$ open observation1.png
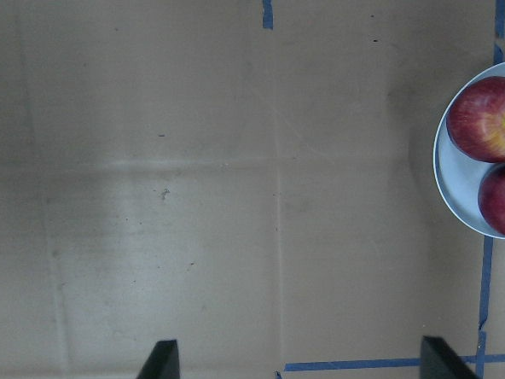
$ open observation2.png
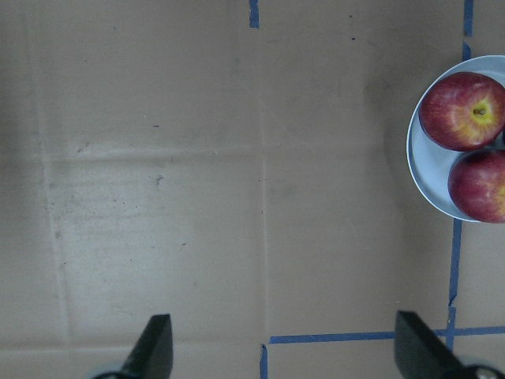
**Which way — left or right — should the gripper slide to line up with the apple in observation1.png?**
right

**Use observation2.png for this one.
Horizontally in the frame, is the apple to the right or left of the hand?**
right

